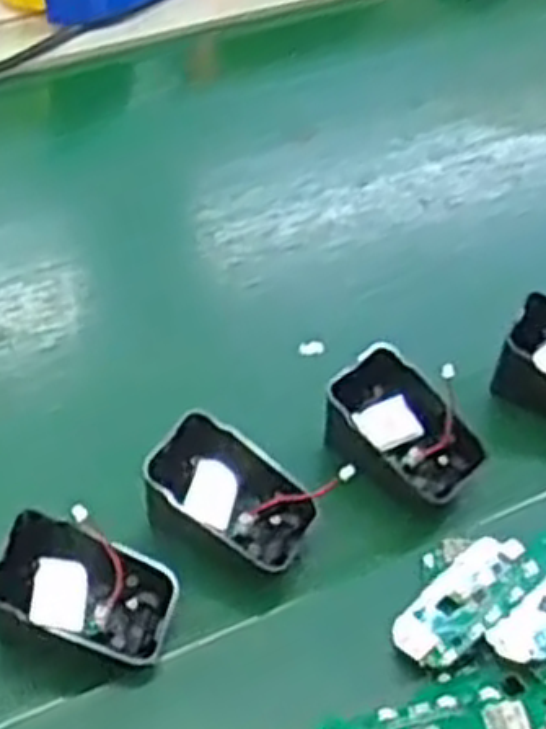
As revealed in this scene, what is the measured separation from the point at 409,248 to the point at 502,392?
0.110m

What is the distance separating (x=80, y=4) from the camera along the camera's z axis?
0.767m

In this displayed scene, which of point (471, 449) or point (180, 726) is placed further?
point (471, 449)

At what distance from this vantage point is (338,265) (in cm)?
62.7

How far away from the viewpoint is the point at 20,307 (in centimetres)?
58.2

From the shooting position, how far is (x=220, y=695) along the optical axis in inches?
17.98

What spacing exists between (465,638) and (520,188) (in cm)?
31.1

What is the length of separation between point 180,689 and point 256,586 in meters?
0.059

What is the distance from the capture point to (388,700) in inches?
17.42

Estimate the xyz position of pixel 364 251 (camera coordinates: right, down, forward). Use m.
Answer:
(0.048, -0.060, 0.629)

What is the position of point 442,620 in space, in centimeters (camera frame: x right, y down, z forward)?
(6.5, 9.9, 46.3)

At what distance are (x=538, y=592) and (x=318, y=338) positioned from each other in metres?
0.184

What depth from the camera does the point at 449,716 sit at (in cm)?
43.2

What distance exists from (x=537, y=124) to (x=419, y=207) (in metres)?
0.123

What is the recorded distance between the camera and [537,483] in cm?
55.9

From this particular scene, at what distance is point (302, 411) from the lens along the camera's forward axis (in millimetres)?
576

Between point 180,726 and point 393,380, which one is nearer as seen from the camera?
point 180,726

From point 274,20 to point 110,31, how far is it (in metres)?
0.131

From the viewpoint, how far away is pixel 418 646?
0.457 m

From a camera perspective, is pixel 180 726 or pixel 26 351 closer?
pixel 180 726

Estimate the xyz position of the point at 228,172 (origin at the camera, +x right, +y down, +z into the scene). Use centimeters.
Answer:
(-2.6, -11.4, 69.7)
